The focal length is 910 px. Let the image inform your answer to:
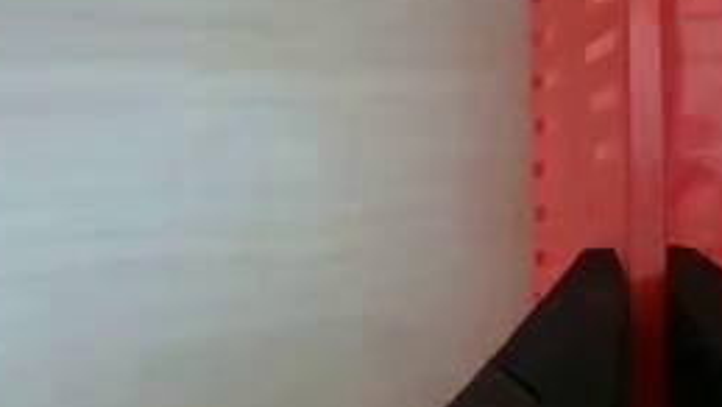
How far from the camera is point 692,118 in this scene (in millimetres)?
172

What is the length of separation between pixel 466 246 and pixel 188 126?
0.066 meters

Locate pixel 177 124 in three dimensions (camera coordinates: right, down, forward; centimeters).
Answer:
(-3.8, -1.7, 20.2)

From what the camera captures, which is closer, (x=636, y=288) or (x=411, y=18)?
(x=636, y=288)

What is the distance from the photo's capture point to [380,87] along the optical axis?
0.209m

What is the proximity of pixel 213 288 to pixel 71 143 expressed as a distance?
4.1 cm

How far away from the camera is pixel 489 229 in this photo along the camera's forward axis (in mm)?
208

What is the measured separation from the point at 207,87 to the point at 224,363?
0.058 m

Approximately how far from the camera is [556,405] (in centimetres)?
6.7

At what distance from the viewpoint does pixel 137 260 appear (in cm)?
19.8

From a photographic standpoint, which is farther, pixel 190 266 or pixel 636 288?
pixel 190 266

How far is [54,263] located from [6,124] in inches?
1.16

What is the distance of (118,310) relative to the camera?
0.197 metres

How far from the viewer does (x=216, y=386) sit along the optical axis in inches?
7.76

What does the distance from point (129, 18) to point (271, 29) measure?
0.029 m

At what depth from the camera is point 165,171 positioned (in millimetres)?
201

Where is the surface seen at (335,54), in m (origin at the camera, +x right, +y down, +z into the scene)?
(-0.005, -0.034, 0.208)

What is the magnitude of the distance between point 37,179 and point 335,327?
6.7 centimetres

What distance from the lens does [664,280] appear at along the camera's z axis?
0.093 m

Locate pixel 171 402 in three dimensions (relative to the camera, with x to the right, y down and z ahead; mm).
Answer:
(-36, 40, 196)

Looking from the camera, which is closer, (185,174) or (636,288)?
(636,288)
